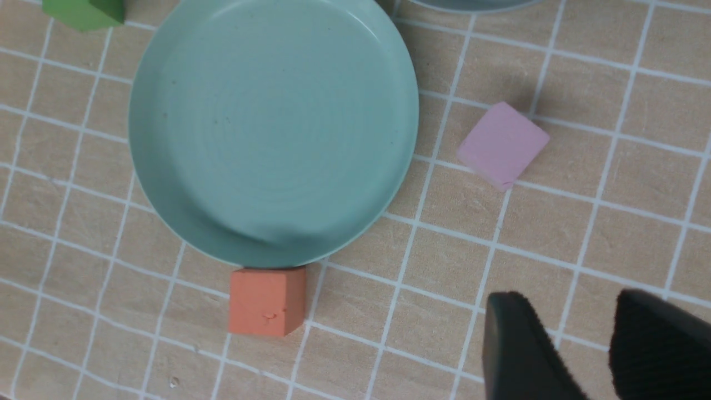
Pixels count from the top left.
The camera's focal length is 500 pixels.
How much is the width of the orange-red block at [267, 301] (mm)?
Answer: 47 mm
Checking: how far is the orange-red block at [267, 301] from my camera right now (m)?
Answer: 0.290 m
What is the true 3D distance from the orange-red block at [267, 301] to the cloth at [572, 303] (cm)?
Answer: 17.6 cm
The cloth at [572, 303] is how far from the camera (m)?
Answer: 0.291 m
